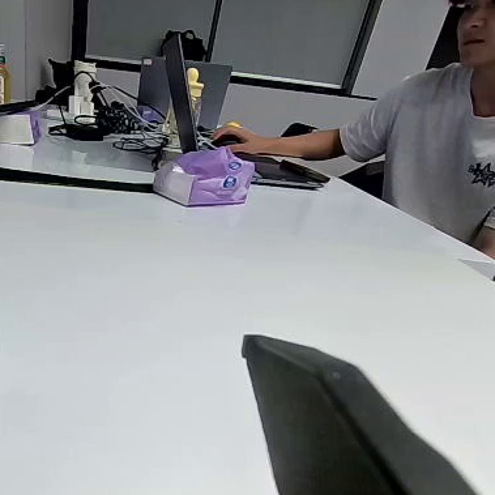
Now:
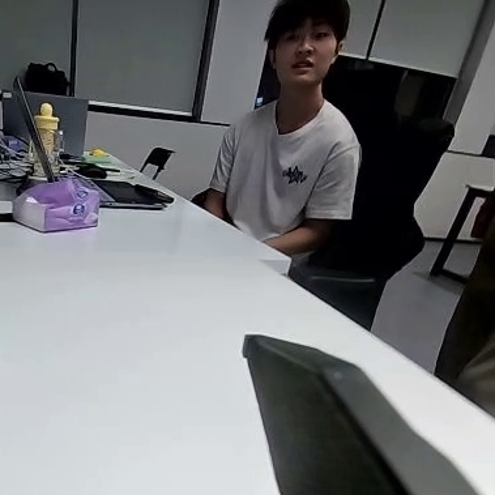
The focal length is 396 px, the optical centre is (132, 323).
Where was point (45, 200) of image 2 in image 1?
[193, 170]
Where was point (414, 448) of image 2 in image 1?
on the gripper
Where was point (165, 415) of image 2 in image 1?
hidden
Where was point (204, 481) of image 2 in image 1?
out of view
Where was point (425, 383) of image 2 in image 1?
out of view
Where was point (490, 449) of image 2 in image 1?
out of view
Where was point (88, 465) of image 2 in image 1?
out of view
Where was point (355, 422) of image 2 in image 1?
on the gripper
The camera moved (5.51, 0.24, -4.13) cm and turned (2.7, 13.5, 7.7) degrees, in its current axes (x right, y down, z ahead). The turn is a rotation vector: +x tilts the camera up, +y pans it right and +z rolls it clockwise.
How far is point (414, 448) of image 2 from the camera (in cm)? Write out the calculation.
In image 1: it moves with the camera, so can't triangulate
Estimated depth ~ 5.6 cm
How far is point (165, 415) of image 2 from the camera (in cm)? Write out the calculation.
In image 1: hidden, so can't triangulate
Estimated depth ~ 24.9 cm
